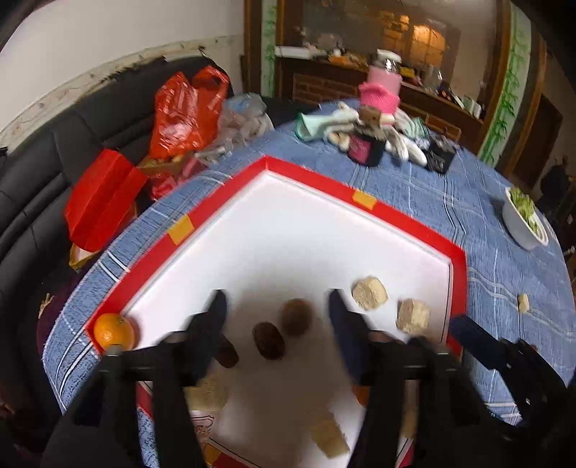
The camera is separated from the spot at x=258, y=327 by 0.138 metres.
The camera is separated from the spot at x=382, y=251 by 0.203 metres.
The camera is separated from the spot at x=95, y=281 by 0.156 metres.
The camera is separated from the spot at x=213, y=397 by 0.105 metres.
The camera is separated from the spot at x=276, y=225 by 0.218 metres.
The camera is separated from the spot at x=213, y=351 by 0.084 metres.
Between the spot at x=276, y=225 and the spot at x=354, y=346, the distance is 0.154 metres.
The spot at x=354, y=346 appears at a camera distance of 0.078 metres.
